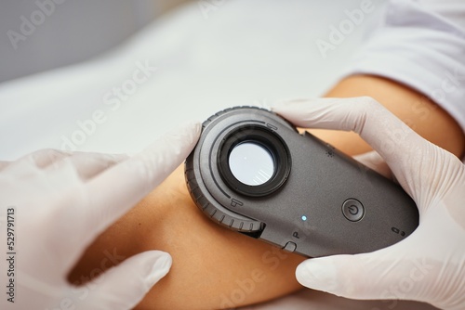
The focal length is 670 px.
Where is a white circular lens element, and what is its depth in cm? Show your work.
Location: (251, 163)
Edges: (232, 149), (271, 177)
Size in pixels = √((271 - 232)² + (177 - 149)²) = 48 px
Actual size ≈ 2.2 cm
Depth = focal length × actual size / size in pixels = 670 × 2.2 / 48 = 30.7 cm
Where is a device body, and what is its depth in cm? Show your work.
Location: (293, 188)
Edges: (192, 151), (412, 231)
Size in pixels = √((412 - 192)² + (231 - 151)²) = 234 px
Actual size ≈ 10.9 cm
Depth = focal length × actual size / size in pixels = 670 × 10.9 / 234 = 31.2 cm
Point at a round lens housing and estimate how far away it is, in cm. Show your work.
Location: (253, 161)
Edges: (221, 141), (285, 180)
Size in pixels = √((285 - 221)² + (180 - 141)²) = 75 px
Actual size ≈ 3.5 cm
Depth = focal length × actual size / size in pixels = 670 × 3.5 / 75 = 31.3 cm
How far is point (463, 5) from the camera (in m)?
0.38
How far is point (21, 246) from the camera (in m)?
0.28
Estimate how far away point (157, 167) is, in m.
0.30
